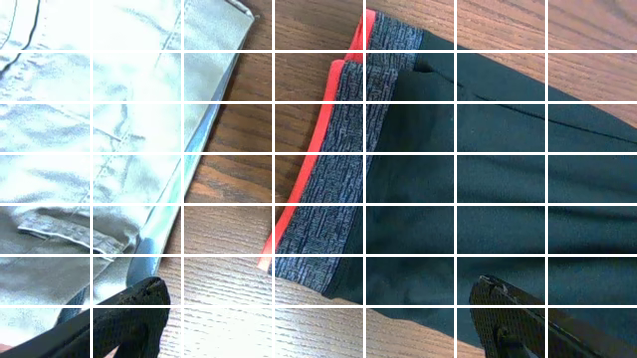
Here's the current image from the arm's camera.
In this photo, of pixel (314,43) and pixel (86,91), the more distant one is pixel (314,43).
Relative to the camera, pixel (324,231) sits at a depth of 222 millimeters.
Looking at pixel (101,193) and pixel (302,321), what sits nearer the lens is pixel (101,193).
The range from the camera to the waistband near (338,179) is 229 millimeters.
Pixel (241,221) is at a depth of 222 millimeters.
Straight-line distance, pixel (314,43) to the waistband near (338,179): 104 millimeters.
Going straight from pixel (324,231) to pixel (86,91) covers 167 millimeters.
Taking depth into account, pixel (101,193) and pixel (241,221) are 83 millimeters apart.
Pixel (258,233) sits 223 millimeters from the camera.
